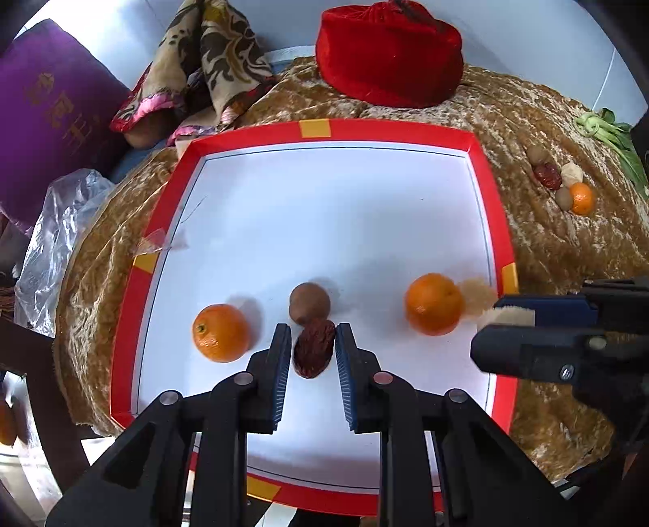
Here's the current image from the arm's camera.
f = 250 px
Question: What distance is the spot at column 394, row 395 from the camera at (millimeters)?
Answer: 68

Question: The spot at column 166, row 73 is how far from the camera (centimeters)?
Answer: 15.4

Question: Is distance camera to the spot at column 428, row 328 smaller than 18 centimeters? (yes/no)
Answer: Yes

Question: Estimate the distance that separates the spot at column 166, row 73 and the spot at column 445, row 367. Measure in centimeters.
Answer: 32.7

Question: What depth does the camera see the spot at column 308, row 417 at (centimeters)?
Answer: 12.7

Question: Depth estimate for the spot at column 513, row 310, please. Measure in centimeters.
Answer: 6.6

